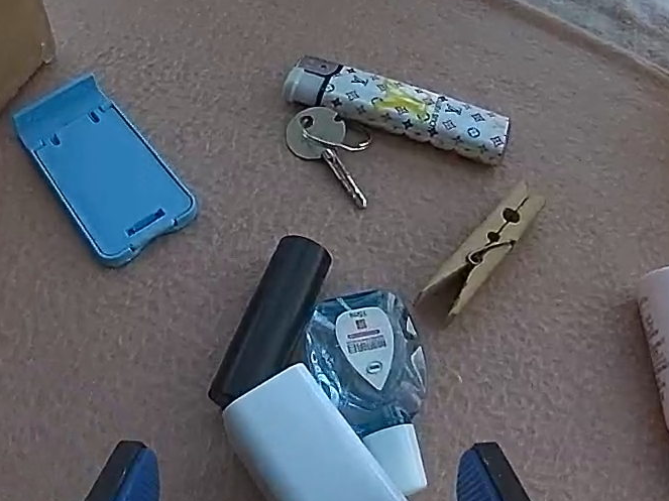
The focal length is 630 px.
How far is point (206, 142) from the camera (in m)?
0.212
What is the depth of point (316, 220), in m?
0.198
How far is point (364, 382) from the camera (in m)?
0.156
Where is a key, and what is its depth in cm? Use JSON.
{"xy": [329, 143], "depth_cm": 20.2}
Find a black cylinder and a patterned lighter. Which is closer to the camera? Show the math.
Black cylinder: pixel (268, 315), depth ≈ 16.6 cm
Patterned lighter: pixel (395, 113), depth ≈ 20.9 cm
Compare the depths: 16.6 < 20.9
Closer: black cylinder
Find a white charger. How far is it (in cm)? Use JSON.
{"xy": [319, 481], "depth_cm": 12.5}
